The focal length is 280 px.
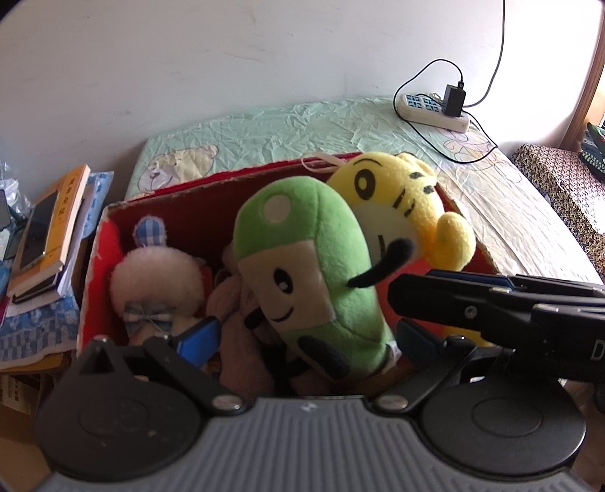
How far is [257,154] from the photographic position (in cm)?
45.9

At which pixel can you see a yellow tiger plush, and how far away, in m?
(401, 204), 0.168 m

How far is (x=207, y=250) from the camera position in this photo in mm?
259

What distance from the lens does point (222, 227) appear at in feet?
0.815

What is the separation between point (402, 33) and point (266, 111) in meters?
0.370

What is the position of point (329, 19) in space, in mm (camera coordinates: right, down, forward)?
(37, -489, 442)

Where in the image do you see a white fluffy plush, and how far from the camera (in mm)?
(155, 280), 177 mm

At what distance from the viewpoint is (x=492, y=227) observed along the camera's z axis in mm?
367

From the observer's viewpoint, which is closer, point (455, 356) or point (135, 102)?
point (455, 356)

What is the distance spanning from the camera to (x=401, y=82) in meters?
0.584

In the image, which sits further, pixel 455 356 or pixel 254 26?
pixel 254 26

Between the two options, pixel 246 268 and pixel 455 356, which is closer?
pixel 455 356

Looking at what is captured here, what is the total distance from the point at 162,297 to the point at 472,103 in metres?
0.921

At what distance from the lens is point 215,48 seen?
428mm

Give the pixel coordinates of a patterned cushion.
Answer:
[560,189]

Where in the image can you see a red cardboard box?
(159, 212)

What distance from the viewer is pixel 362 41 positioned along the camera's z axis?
0.493 m

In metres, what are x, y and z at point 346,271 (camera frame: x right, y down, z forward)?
(0.017, 0.009, 0.138)

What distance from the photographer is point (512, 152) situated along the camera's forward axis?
88.5cm

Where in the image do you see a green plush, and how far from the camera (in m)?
(310, 265), 0.134 m

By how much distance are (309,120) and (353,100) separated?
0.149 metres

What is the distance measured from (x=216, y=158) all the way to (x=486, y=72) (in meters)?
0.792
